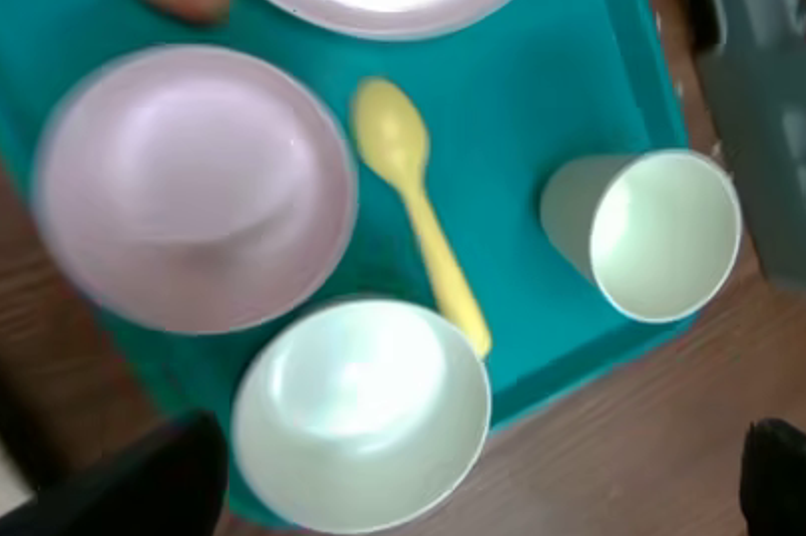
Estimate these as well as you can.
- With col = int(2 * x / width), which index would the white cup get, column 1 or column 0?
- column 1
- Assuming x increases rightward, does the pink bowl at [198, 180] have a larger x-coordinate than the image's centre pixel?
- no
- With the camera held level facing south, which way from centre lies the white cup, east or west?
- west
